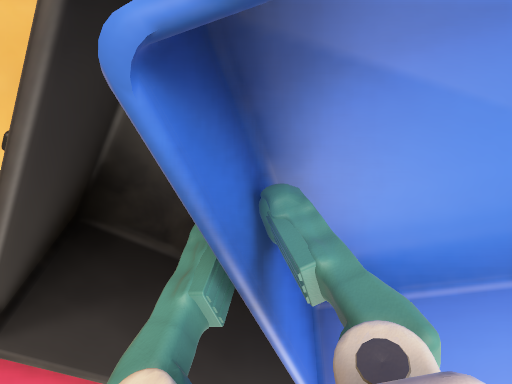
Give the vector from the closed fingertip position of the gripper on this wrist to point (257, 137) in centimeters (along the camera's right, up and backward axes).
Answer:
(0.1, 2.9, 0.2)

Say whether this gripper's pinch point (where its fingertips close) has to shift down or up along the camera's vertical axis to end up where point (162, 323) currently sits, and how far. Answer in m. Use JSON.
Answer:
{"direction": "down", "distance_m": 0.025}

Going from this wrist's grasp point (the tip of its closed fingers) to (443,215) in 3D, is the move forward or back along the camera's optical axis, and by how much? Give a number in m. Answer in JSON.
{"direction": "forward", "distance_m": 0.018}

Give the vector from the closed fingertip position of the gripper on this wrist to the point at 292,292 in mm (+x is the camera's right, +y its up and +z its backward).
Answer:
(17, -36, -21)

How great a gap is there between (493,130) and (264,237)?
0.293 ft

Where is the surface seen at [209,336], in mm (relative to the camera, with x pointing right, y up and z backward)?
(-38, -118, -262)

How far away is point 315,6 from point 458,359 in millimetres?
162

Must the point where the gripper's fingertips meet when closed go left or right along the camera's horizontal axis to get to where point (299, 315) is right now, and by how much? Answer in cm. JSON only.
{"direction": "right", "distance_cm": 2.1}

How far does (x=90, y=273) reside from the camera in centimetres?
24.7

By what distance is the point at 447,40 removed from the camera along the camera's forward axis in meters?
0.10

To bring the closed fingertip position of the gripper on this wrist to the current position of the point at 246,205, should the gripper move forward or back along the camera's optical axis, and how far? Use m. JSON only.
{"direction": "back", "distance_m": 0.021}

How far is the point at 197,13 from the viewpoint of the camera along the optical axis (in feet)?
0.15

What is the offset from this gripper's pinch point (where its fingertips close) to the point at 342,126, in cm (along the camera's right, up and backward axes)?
(3.2, 3.3, 0.7)

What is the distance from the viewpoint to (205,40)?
95 mm

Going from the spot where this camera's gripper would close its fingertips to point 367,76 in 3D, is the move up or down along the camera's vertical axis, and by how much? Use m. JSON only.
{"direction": "up", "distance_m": 0.046}

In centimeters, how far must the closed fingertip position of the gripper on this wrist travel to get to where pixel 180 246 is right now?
19.9

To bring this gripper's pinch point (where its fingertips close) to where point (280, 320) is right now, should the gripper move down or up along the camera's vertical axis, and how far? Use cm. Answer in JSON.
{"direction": "down", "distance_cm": 3.6}

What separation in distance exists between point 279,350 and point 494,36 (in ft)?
0.40

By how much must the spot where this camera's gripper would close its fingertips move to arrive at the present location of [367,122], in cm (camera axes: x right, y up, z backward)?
(4.0, 3.4, 0.8)

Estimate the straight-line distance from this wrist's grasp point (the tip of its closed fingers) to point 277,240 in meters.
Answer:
0.02
